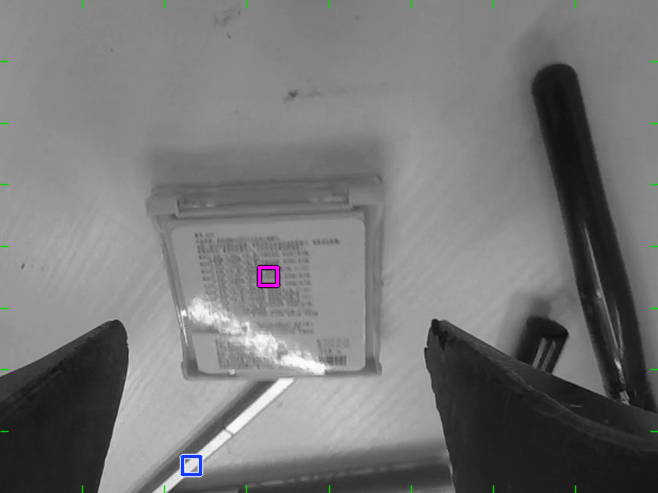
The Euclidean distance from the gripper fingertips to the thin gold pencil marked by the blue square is 4 inches.
